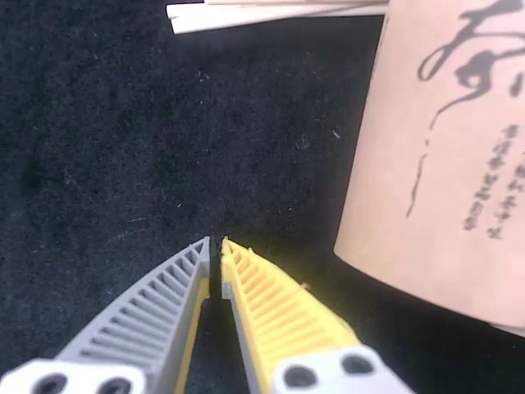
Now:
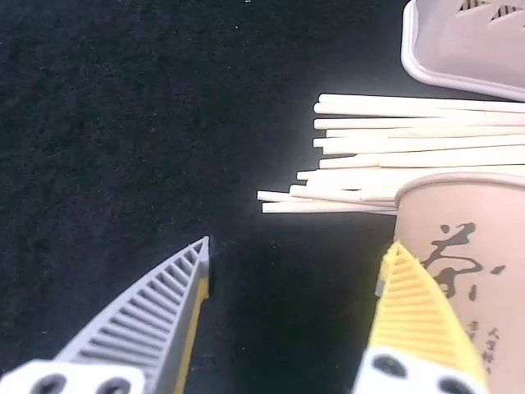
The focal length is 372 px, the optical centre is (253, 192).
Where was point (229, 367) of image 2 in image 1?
[168, 222]
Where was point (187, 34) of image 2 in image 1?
out of view
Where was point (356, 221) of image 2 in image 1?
[301, 25]
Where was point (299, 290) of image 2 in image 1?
[237, 125]
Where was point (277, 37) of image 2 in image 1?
out of view
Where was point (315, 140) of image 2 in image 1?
out of view
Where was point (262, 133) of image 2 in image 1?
out of view
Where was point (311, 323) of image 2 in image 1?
[256, 160]
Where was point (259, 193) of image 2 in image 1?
[169, 6]
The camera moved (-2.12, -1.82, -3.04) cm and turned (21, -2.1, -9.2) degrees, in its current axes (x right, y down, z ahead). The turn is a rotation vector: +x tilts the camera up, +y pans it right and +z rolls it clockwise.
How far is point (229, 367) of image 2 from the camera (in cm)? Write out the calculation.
In image 1: (168, 222)
Lens distortion: small
Without the rotation = (168, 222) rotated by (-21, 2.1, 9.2) degrees = (159, 354)
Shift in x = 159 - 229 = -70 px
Pixels from centre = 159 - 253 = -94 px
Depth = (focal length * move right - pixels from centre * move ahead) / shift = (372 * (-2.12) - (-94) * (-3.04)) / (-70) = (-788.64 - 285.76) / (-70) = -1074.4 / (-70) = 15.3 cm
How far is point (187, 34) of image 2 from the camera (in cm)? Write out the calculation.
In image 1: out of view, so can't triangulate
Depth by eye ~ 22.5 cm
